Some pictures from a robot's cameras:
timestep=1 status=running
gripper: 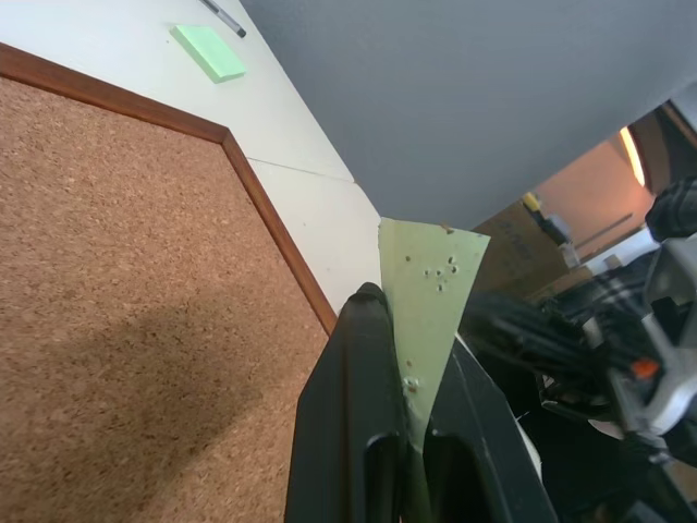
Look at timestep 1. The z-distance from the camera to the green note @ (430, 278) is 7.3 cm.
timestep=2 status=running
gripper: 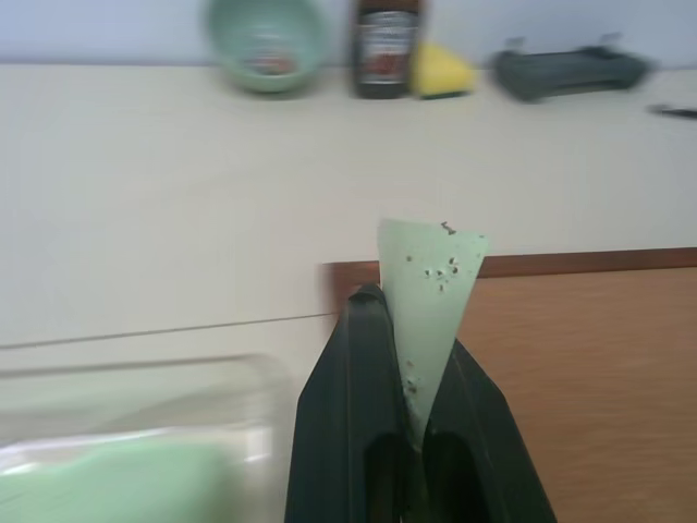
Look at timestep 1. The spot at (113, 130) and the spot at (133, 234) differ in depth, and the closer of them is the spot at (133, 234).
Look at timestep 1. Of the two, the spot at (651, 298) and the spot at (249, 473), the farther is the spot at (651, 298).
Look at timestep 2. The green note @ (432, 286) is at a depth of 7.3 cm.
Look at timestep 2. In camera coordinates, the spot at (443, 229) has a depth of 8.0 cm.
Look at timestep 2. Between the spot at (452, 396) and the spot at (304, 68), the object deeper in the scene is the spot at (304, 68).
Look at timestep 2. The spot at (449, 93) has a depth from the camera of 50.4 cm.
